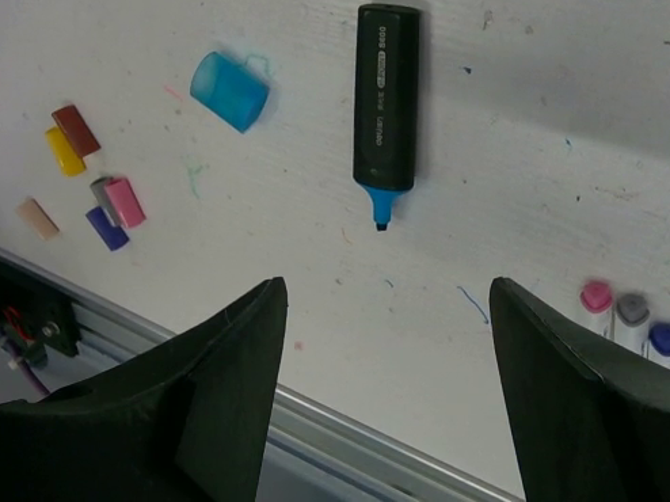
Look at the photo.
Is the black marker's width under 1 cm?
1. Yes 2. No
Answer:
2.
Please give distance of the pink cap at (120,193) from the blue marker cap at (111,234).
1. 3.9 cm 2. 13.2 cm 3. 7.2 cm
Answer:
1.
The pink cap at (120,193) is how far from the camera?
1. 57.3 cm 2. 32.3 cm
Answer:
2.
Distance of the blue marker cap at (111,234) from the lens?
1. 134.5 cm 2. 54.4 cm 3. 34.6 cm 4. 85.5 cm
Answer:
3.
